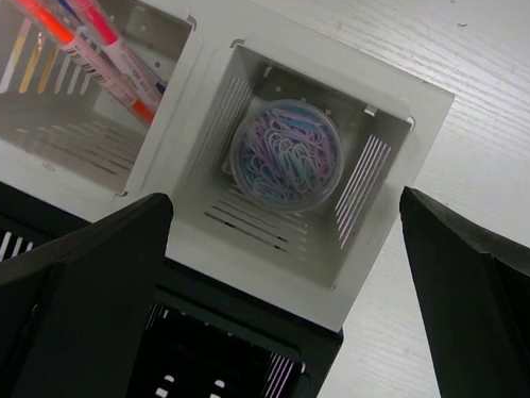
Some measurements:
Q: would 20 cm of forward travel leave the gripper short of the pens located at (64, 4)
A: no
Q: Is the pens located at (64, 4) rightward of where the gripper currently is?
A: no
